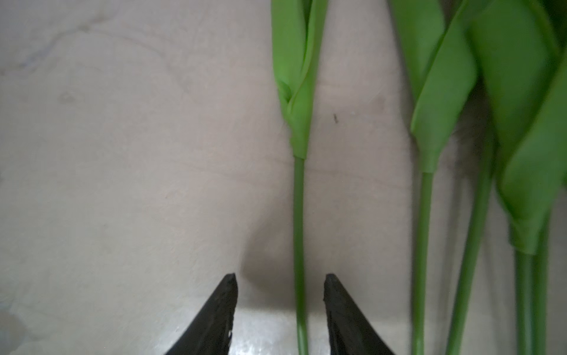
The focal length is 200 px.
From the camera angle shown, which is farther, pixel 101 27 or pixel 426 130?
pixel 101 27

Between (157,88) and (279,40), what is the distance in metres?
0.072

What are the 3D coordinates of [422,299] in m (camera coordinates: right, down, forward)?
(0.070, 0.058, 0.099)

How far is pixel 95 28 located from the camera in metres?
0.117

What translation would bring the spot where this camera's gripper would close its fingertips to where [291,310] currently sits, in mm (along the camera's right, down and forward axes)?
(7, 16, 10)

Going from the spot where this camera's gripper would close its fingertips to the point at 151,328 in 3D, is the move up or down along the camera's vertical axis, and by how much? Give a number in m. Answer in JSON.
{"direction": "down", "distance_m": 0.027}

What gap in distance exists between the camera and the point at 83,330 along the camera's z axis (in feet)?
0.359

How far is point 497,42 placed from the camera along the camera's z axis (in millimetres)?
78

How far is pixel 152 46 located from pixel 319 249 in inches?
5.57

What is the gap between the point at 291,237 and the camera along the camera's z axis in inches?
4.15

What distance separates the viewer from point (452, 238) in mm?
101

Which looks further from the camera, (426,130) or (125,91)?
(125,91)

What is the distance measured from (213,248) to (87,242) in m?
0.072

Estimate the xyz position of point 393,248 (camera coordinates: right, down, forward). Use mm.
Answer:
(58, 35, 102)

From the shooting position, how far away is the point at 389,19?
0.351ft

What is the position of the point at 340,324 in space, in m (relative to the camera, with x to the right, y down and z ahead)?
(0.022, 0.051, 0.073)

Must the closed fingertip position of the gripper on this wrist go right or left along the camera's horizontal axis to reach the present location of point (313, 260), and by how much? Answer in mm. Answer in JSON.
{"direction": "right", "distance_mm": 18}

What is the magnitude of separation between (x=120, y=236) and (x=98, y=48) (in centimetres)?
10.2

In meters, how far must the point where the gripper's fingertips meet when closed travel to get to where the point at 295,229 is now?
0.027

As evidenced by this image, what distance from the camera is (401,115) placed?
104mm

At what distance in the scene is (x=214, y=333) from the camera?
0.219ft

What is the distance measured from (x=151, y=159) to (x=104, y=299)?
0.076 m

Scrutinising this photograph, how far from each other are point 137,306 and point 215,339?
7.0 centimetres

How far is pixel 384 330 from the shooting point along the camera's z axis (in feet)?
0.332
